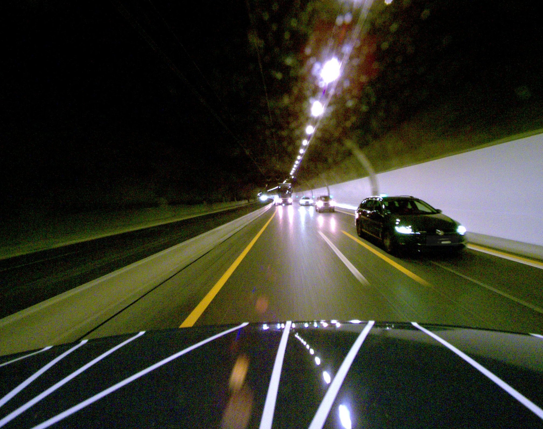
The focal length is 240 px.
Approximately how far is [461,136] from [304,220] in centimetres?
987

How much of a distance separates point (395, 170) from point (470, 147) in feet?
21.0

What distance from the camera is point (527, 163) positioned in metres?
6.34

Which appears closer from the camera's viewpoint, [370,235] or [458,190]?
[370,235]

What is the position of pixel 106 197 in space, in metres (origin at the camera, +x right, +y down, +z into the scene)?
(-8.85, -0.97, 13.94)

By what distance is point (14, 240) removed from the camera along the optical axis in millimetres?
9354

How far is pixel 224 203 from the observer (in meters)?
38.8

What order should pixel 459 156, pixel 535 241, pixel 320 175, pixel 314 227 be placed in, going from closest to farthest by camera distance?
pixel 535 241 → pixel 459 156 → pixel 314 227 → pixel 320 175

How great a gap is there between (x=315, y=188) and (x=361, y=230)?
45.8 meters

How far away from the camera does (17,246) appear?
9416 millimetres

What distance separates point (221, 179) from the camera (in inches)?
1365

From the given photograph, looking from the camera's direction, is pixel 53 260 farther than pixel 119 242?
No

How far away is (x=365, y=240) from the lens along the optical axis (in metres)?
7.97

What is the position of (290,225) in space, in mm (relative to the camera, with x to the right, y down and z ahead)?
(1137, 586, 13981)

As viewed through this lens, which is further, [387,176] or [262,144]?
[262,144]

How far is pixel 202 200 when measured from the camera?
2889 cm

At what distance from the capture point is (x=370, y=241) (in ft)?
24.3

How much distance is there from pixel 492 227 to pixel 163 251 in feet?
35.7

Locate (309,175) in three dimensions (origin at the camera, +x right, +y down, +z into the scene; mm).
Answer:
(7814, -7878, 47836)

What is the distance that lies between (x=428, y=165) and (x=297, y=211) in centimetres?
1512

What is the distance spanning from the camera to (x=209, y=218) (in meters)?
20.3

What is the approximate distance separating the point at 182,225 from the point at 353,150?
45.3 feet

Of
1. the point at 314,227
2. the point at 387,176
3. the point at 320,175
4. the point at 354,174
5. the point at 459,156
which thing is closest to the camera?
the point at 459,156
